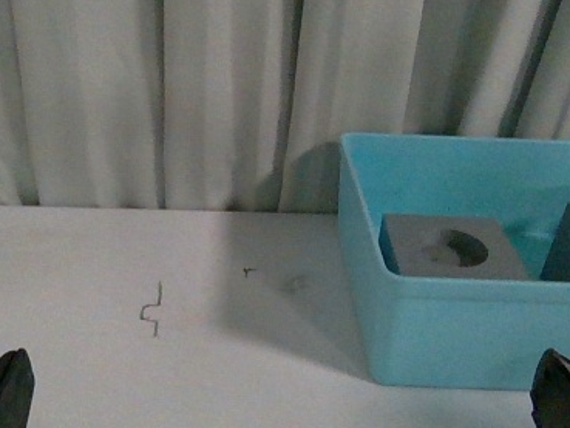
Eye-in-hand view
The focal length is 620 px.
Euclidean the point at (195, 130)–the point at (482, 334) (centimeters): 32
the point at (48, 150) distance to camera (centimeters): 60
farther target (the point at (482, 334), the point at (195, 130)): point at (195, 130)
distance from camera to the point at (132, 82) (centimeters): 57
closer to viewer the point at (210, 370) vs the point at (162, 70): point at (210, 370)
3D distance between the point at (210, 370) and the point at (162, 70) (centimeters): 28
